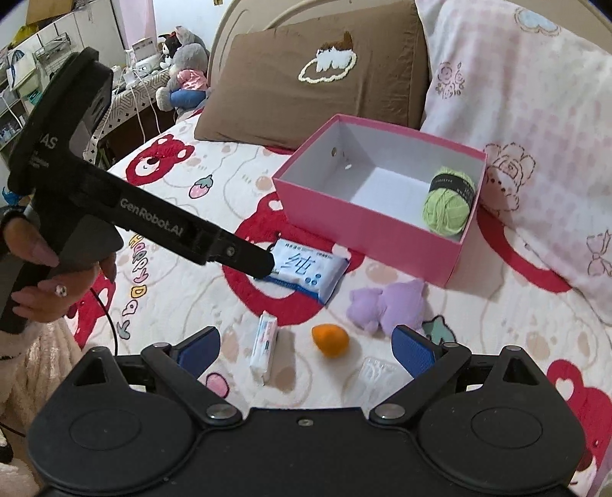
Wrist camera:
Question: Stitching this image onto the right end of a panorama, would the green yarn ball @ (445, 209) sit nearer the stitch line than the far edge?
Answer: no

Question: If this photo were printed and then turned round through a full circle, which side would the green yarn ball @ (445, 209) be on, right or left?
Answer: right

